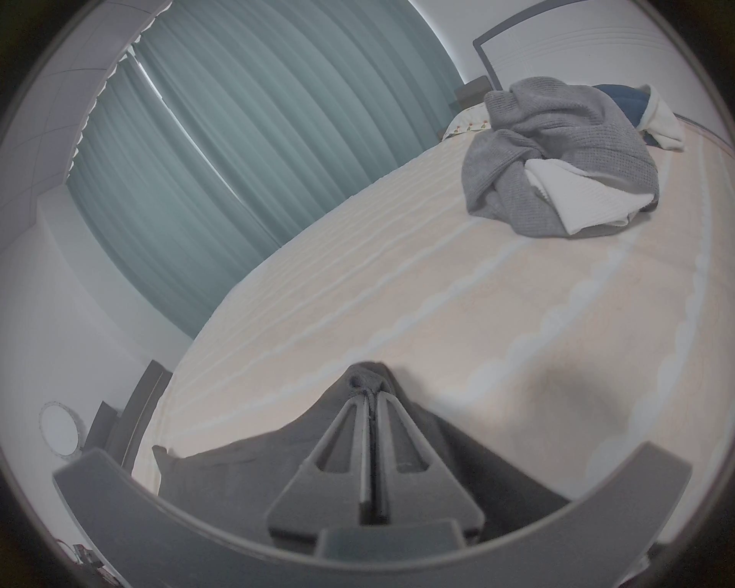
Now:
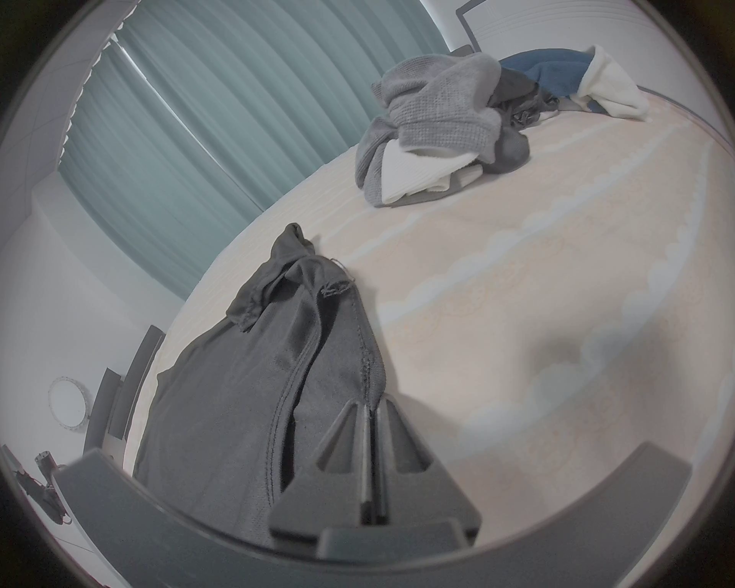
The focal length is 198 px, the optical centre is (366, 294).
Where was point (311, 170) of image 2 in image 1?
[332, 202]
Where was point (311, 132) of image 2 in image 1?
[332, 164]
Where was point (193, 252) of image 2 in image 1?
[201, 285]
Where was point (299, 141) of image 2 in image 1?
[319, 173]
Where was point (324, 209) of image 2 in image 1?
[419, 237]
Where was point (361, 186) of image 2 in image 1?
[473, 211]
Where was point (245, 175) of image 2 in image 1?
[261, 207]
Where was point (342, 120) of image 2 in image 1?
[363, 152]
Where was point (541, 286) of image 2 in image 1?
out of view
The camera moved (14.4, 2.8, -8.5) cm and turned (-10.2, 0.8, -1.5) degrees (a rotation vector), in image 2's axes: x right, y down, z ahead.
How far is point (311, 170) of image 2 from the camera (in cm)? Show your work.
Match in image 1: (332, 202)
Lens distortion: too large to triangulate
Estimated depth ≈ 119.4 cm
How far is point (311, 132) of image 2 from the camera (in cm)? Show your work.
Match in image 1: (332, 164)
Lens distortion: too large to triangulate
Estimated depth ≈ 101.7 cm
